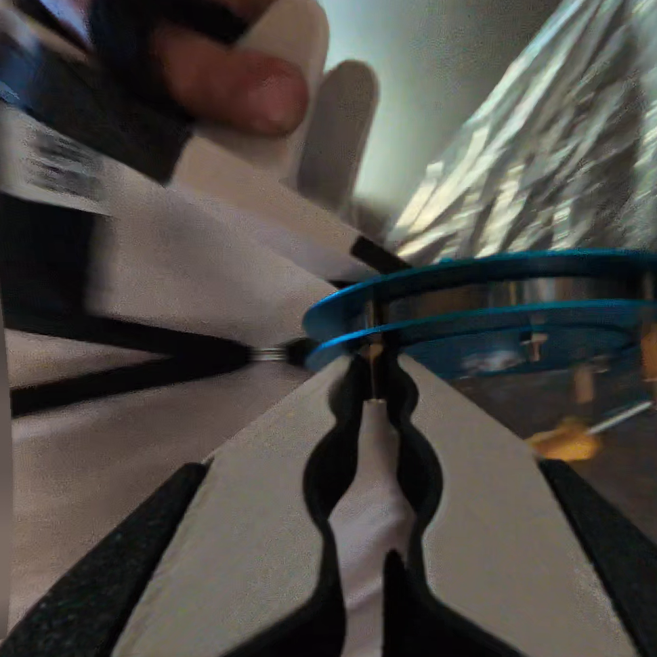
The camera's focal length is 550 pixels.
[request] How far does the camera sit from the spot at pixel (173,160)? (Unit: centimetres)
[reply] Depth: 15.4 centimetres.
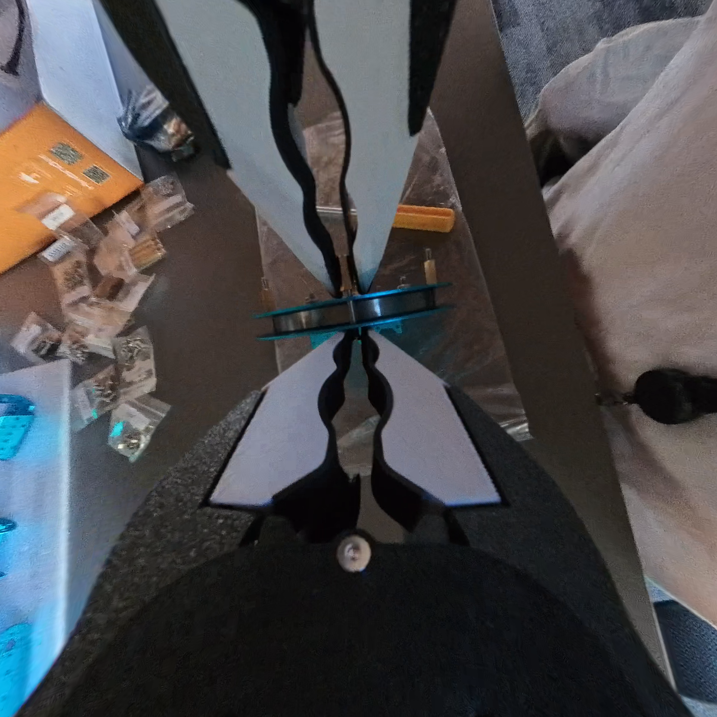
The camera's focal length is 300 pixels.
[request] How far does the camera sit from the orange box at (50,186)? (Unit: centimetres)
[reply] Depth: 27.6 centimetres.
